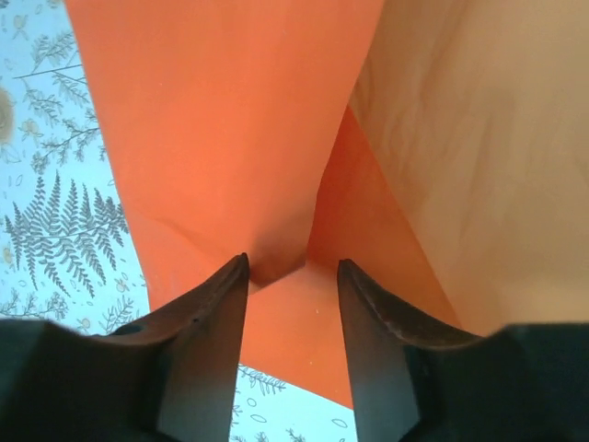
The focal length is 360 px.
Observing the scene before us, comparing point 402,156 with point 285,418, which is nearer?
point 402,156

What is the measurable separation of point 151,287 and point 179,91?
13.0cm

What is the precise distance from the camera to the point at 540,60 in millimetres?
146

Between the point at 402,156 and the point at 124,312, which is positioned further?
the point at 124,312

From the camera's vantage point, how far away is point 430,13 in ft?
0.52

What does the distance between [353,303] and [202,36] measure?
0.17m

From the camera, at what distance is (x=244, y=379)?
232 millimetres

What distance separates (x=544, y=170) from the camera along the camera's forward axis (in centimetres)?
15.1

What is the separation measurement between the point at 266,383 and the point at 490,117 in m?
0.19

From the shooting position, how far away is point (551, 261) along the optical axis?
0.506 ft

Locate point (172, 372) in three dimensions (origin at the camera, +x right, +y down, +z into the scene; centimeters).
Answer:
(-2.1, 2.6, 6.2)

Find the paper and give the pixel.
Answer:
(230, 120)

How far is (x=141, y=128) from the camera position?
0.749ft

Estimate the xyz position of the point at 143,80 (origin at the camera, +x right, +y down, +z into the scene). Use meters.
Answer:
(-0.094, -0.085, 0.221)

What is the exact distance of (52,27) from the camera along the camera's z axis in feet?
0.84

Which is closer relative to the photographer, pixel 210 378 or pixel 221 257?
pixel 210 378

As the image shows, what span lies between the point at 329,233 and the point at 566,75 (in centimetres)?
11.9

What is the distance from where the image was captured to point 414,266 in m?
0.17
